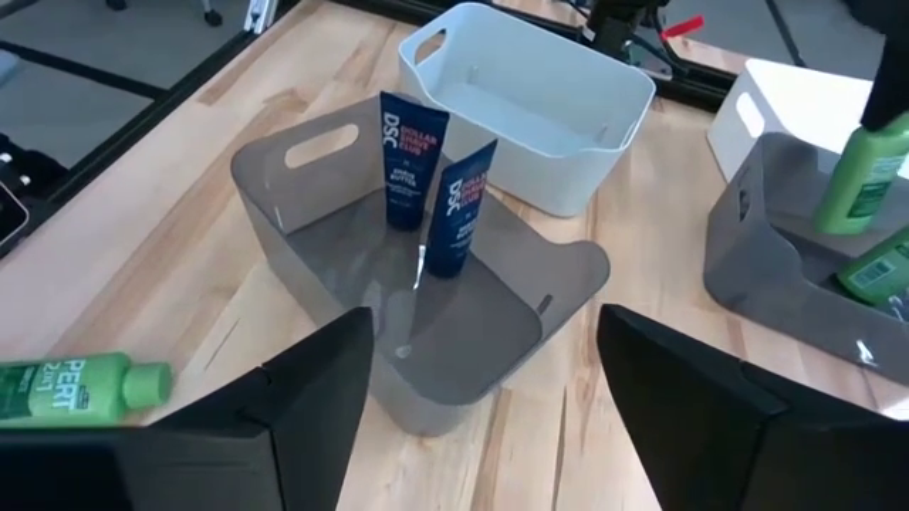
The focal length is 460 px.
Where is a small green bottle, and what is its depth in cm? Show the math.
Location: (872, 277)
Opposite edges: (871, 250), (898, 291)
Apparent size = √((898 − 871)² + (291 − 250)²) = 49 px
Physical size ≈ 3.7 cm
Depth = focal length × physical size / apparent size = 460 × 3.7 / 49 = 34.7 cm
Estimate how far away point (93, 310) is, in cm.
27.5
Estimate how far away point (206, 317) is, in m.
0.284
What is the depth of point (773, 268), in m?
0.312
